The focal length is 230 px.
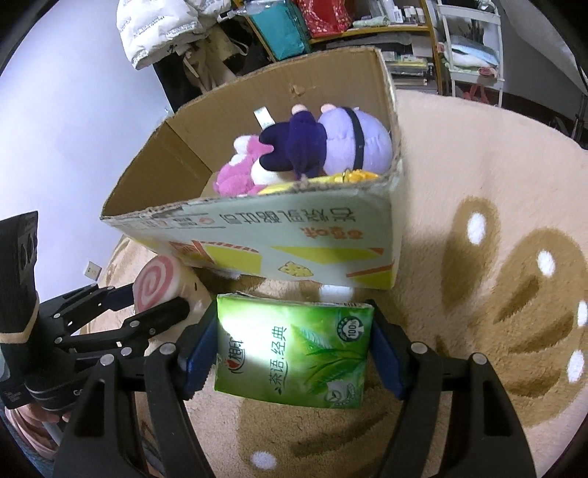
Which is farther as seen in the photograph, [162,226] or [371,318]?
[162,226]

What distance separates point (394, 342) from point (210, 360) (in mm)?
78

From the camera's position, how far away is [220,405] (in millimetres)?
153

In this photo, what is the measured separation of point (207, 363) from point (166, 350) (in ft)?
0.067

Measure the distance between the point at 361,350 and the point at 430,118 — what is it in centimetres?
26.2

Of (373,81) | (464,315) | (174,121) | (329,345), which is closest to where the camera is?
(329,345)

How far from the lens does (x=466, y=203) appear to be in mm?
144

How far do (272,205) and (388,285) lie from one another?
3.87 inches

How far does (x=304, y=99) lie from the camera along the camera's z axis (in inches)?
6.67

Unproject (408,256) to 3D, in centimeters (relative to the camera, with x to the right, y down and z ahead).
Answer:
(8.5, 0.9, 15.1)

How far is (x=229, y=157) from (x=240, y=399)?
0.262 metres

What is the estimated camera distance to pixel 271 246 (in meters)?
0.113

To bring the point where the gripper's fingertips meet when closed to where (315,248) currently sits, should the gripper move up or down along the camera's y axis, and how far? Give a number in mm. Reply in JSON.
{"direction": "up", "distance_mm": 35}

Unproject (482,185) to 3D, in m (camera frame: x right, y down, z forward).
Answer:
(0.167, -0.052, 0.142)

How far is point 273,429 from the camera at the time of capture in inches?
5.10

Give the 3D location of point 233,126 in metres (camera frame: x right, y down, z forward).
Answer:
(-0.064, -0.126, 0.213)

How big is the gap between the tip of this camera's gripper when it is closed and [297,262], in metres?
0.026

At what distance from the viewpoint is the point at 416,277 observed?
0.142m

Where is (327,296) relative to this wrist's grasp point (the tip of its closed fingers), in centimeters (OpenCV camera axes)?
(2.5, 0.3, 3.6)

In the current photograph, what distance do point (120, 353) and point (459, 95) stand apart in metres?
1.097

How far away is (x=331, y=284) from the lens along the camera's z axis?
0.522 feet

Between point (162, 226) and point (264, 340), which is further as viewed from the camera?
point (162, 226)

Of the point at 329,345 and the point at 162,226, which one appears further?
the point at 162,226

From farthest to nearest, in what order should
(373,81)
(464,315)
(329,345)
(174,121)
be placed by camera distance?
1. (174,121)
2. (373,81)
3. (464,315)
4. (329,345)

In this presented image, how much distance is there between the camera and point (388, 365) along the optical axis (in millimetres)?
72

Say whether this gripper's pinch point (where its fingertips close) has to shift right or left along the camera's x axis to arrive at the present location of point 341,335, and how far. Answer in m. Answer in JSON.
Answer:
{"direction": "right", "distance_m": 0.020}

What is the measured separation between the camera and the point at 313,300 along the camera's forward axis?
0.553ft
